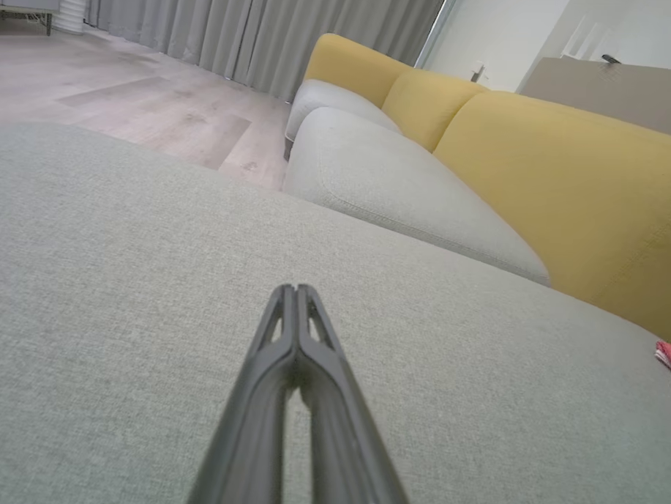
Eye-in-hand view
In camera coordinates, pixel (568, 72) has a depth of one hundred fifty centimetres.
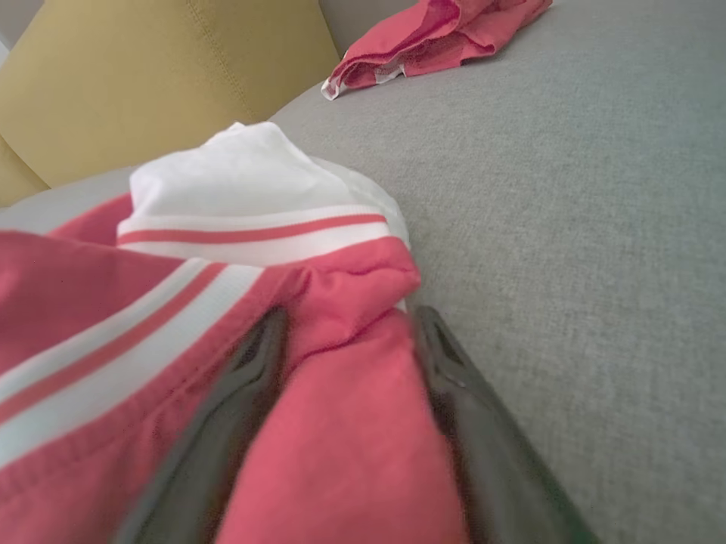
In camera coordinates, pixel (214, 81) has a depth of fifty-seven centimetres.
